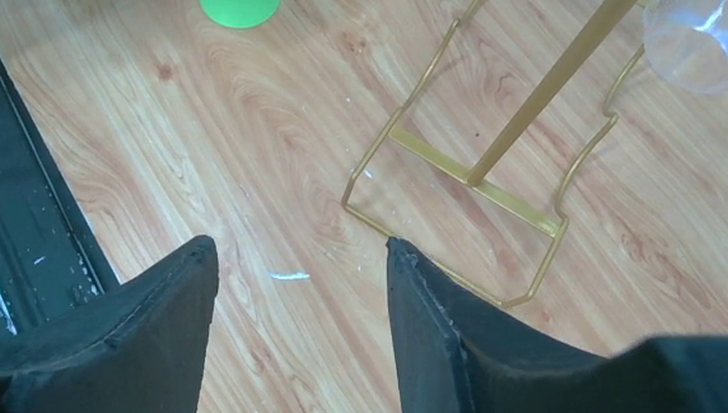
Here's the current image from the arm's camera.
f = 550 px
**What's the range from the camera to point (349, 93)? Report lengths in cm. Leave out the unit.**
47

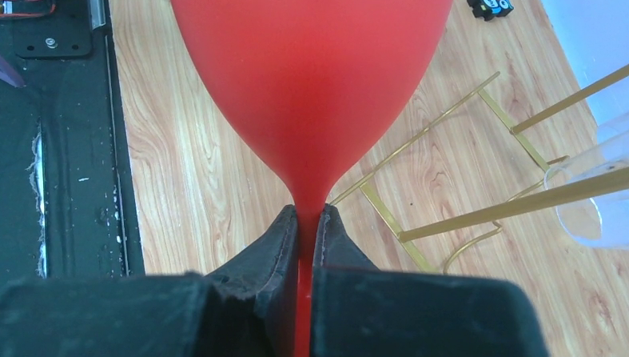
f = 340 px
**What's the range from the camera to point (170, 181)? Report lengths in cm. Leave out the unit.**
37

